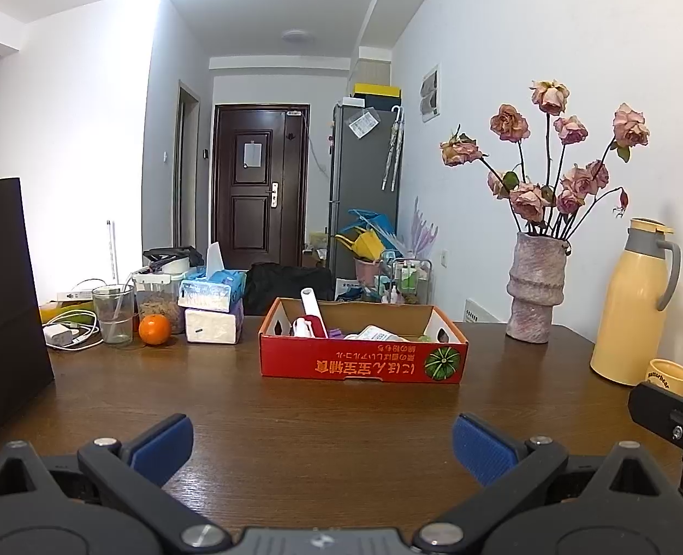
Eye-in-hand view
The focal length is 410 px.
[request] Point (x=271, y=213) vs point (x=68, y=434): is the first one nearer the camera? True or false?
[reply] False
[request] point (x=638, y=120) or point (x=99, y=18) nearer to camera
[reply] point (x=638, y=120)
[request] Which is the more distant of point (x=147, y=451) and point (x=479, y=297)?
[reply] point (x=479, y=297)
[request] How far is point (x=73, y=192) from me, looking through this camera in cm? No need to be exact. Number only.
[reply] 259
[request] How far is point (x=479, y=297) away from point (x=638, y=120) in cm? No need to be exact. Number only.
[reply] 126
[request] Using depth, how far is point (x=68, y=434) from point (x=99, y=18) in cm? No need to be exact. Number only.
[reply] 339
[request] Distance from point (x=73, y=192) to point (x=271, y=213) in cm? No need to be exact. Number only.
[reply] 264
